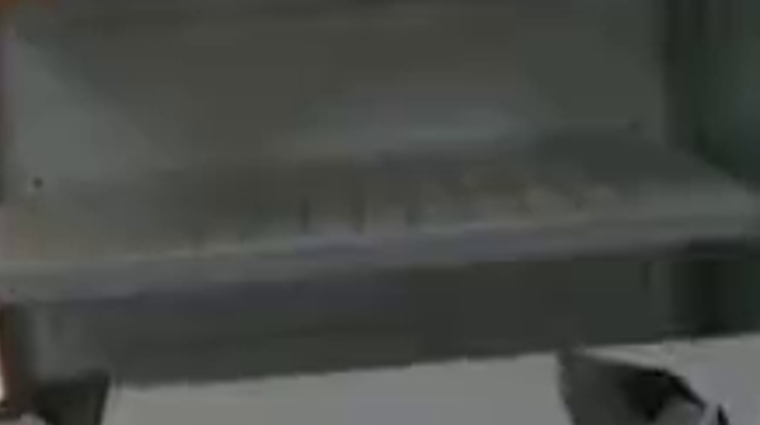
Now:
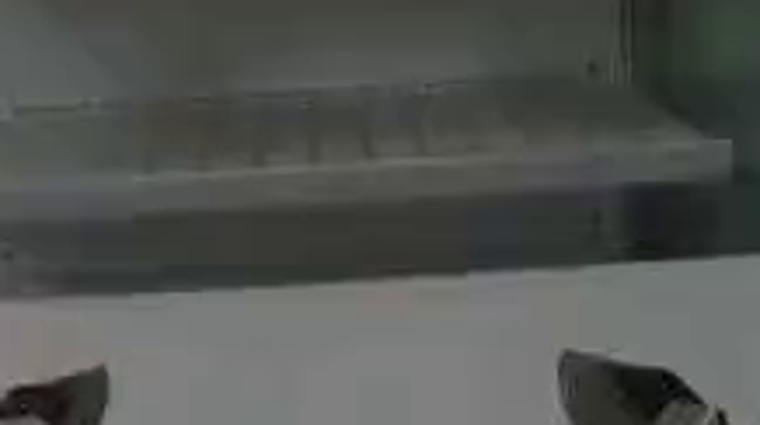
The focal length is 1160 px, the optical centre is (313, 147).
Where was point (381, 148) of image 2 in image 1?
[425, 213]
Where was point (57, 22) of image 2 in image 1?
[99, 95]
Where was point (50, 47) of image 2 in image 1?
[93, 120]
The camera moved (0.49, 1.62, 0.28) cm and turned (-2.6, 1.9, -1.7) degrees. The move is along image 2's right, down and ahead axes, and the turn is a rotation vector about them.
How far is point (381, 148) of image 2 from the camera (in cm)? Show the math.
Same point in image 1: (425, 213)
Lens distortion: small
With the camera's turn undone = (425, 213) rotated by (2.6, -1.9, 1.7) degrees = (385, 163)
Shift in y = 163 - 148 = 15 px
Pixels from centre = 163 - 147 = 16 px
Depth = (focal length * move down - pixels from centre * move ahead) / shift = (1160 * 1.62 - 16 * 0.28) / 15 = (1879.2 - 4.48) / 15 = 1874.72 / 15 = 125.0 cm
